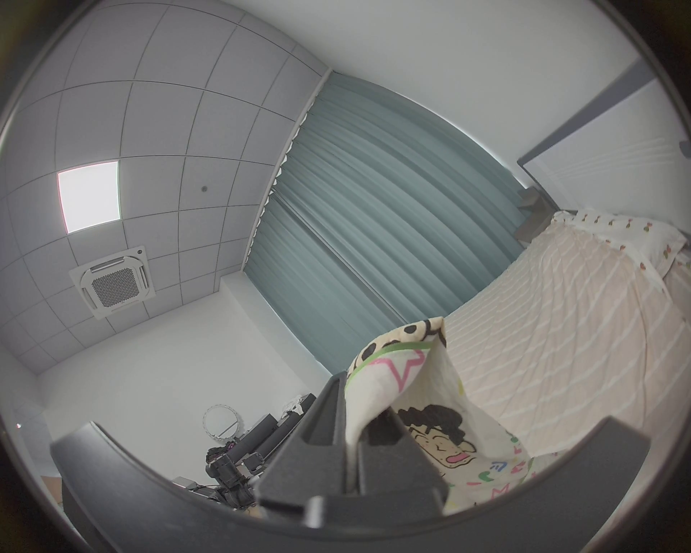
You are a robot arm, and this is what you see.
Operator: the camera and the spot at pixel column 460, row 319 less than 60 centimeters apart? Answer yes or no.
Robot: No
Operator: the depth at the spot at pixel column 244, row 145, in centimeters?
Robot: Close to 158.4 centimeters.
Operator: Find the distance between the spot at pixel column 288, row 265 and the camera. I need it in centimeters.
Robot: Approximately 257.6 centimeters.
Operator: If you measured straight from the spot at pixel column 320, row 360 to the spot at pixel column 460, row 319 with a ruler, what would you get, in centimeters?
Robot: Straight line: 236.4 centimeters.
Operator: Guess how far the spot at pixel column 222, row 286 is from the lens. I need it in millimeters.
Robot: It's 2956 millimeters away.
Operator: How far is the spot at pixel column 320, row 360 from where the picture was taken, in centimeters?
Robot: The depth is 288.1 centimeters.
